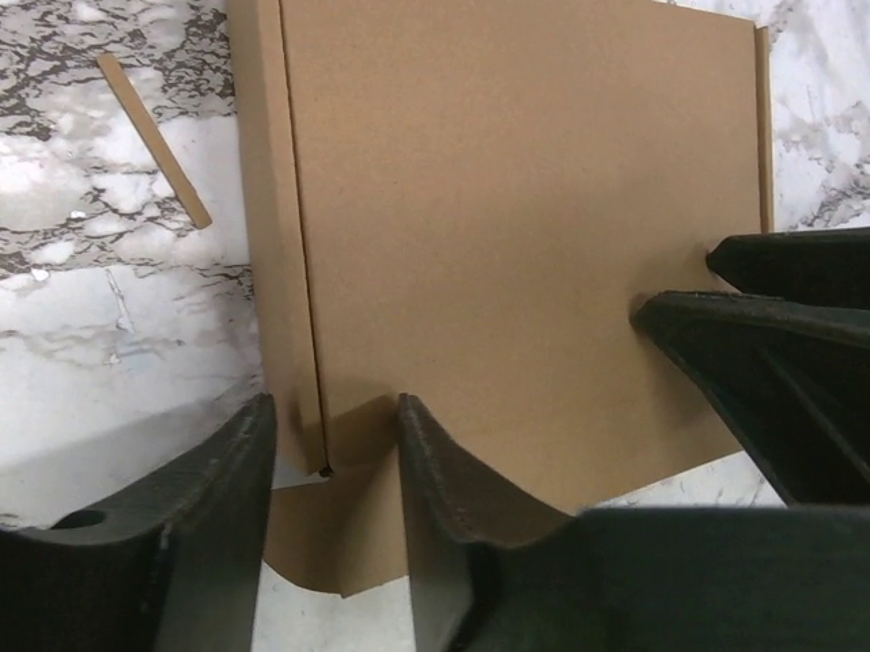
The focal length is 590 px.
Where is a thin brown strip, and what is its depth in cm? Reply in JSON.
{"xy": [106, 61], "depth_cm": 15.1}
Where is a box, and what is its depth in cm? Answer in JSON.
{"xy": [507, 148], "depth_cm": 16.9}
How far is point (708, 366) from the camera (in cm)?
17.4
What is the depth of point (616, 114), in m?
0.189
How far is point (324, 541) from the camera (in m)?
0.145
